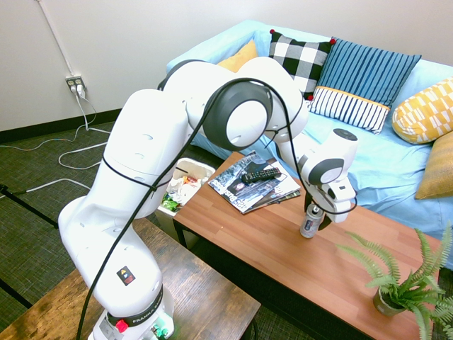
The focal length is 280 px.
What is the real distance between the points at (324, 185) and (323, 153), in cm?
13.3
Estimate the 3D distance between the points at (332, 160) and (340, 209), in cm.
16.7
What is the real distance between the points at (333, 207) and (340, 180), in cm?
8.3
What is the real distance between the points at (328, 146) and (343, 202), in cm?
18.1
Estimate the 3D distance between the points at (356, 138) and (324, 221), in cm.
28.9
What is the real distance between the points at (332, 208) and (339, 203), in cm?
3.9
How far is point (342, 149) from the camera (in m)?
0.71
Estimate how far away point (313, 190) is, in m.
0.90
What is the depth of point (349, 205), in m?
0.79
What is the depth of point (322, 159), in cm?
69.2
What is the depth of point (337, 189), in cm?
77.7
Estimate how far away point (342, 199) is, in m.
0.77
